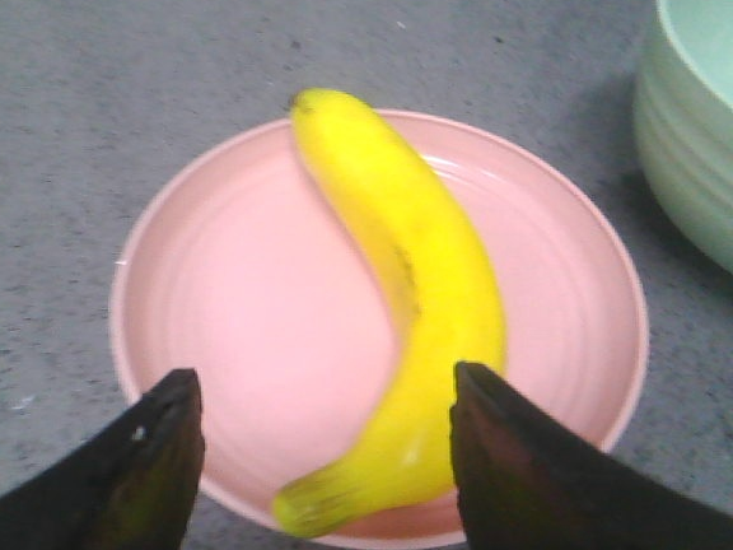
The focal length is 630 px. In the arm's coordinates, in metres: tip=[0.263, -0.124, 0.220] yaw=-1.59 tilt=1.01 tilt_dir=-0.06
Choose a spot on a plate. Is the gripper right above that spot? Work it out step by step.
Plate: at (237, 325)
Spot straight below the gripper: (299, 536)
Gap right in the image ≈ -0.026 m
Gap up in the image ≈ 0.088 m
Image right, in the arm's axes = (cos(yaw), sin(yaw)) = (cos(-1.59), sin(-1.59)) = (-0.019, -1.000)
Image up, in the arm's axes = (-sin(yaw), cos(yaw)) = (1.000, -0.019)
Move = gap right × image right + gap up × image up = -0.026 × (-0.019, -1.000) + 0.088 × (1.000, -0.019) = (0.088, 0.024) m
New position = tip + move = (0.263, -0.124) + (0.088, 0.024) = (0.351, -0.100) m
Distance to move = √(0.088² + 0.024²) = 0.091 m
Lined up (within 0.02 m)? 0.091 ≥ 0.02, so no
